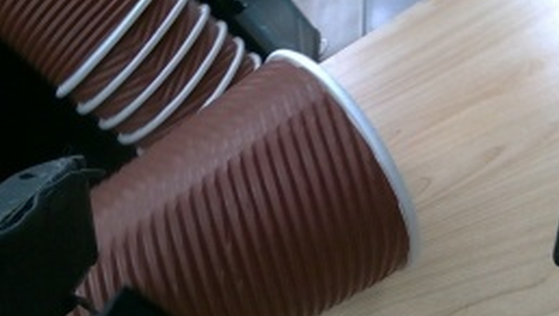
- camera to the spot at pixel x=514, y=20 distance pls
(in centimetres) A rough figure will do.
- 36 centimetres
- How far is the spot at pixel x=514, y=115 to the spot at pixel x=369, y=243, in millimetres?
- 212 millimetres
